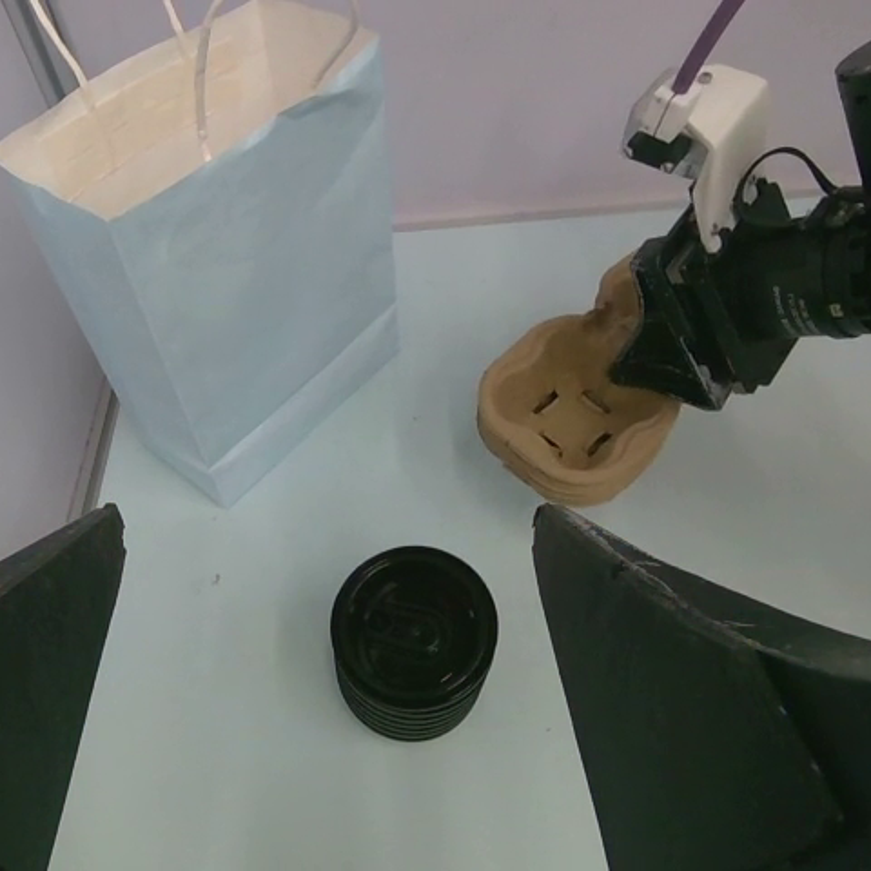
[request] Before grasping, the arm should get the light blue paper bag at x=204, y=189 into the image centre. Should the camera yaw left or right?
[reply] Left.
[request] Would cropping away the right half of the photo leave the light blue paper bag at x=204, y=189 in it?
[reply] Yes.
